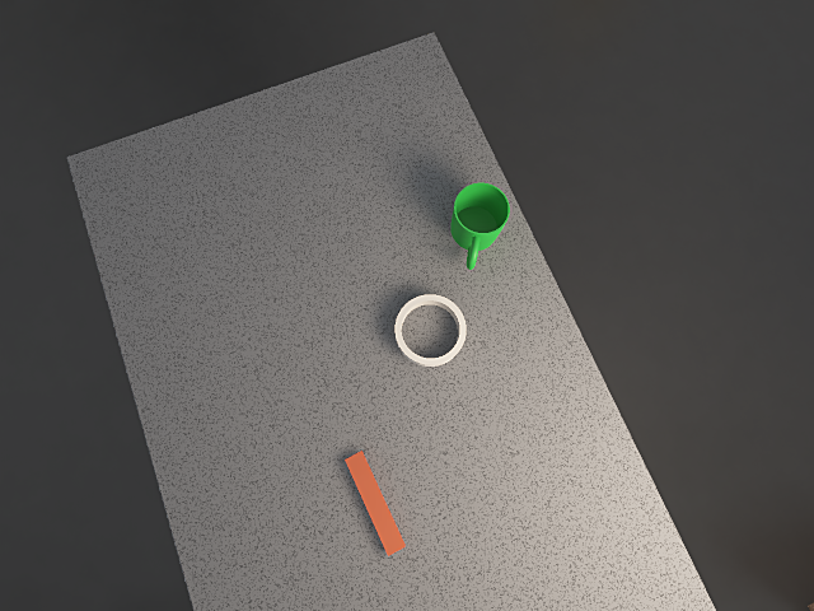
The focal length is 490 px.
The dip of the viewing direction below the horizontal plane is 77 deg.
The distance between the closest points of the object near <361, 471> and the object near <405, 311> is 13.0 cm.
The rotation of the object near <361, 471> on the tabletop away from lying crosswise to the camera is 64 deg.
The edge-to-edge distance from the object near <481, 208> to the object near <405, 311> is 4.7 cm.
